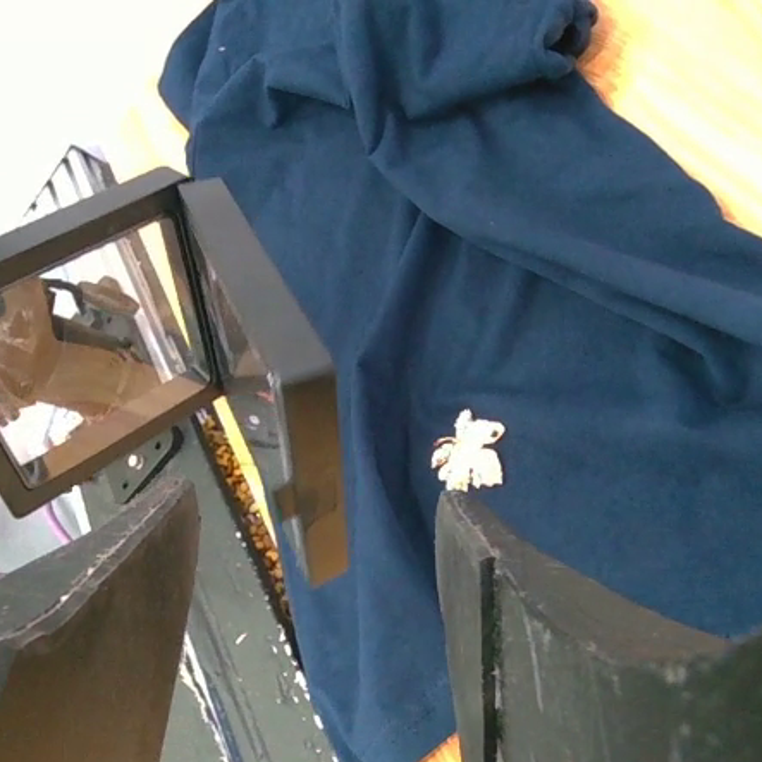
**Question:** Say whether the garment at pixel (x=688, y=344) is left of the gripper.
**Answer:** no

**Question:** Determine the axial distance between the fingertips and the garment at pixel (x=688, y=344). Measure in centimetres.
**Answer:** 12.1 centimetres

